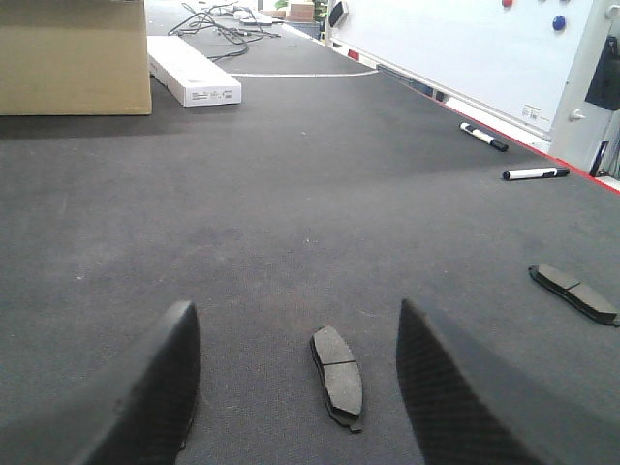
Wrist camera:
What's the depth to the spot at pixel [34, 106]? Estimated at 95 cm.
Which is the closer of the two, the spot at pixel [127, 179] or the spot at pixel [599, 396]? The spot at pixel [599, 396] is closest.
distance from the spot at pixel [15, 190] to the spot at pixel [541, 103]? Straight line: 104 cm.
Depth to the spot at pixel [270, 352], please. About 47 cm from the camera.
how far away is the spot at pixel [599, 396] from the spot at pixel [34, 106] Best guess: 102 cm.
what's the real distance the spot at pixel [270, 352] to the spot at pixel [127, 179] roughly 42 cm
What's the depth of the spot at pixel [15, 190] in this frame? I'd estimate 70 cm.
